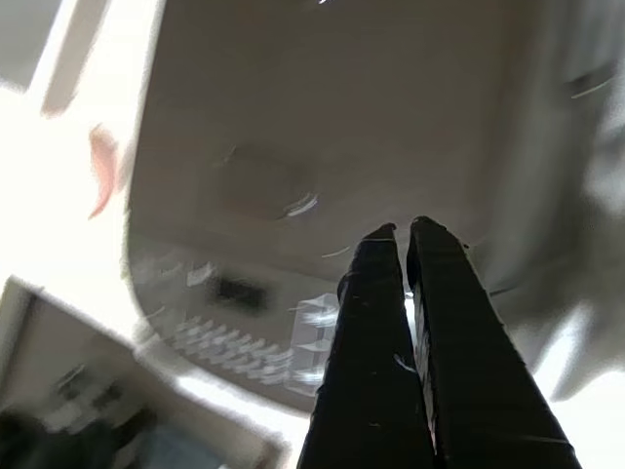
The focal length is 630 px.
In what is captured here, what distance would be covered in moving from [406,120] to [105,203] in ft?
1.503

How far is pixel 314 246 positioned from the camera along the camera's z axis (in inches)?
12.98

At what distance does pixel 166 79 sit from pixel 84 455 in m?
0.371

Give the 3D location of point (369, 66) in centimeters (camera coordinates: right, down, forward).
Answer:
(3.0, -8.7, 33.0)

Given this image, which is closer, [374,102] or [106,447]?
[374,102]

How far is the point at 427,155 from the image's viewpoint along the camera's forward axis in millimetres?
308

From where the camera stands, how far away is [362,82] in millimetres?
330

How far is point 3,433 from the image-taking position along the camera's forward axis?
1.756 ft

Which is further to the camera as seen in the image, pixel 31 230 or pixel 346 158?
pixel 31 230

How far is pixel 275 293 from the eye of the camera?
0.341 m

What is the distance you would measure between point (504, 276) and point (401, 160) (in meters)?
0.084

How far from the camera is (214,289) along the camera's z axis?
0.368 metres

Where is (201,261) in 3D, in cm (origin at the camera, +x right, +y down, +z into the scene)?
(-6.5, 1.7, 37.6)

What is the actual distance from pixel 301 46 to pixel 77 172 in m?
0.454

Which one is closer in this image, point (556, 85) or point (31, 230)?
point (556, 85)

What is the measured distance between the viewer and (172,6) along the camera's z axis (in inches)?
16.77

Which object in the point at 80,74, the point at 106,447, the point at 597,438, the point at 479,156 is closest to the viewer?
the point at 479,156

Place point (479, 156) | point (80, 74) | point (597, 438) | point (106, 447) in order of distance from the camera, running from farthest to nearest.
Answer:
point (80, 74)
point (106, 447)
point (597, 438)
point (479, 156)

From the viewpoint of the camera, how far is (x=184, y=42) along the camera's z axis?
16.19 inches

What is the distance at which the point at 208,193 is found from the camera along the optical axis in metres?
0.379

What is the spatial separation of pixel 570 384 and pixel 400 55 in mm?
254

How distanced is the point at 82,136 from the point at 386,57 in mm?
488

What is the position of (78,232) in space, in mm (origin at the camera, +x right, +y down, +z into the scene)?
(-259, -1, 722)
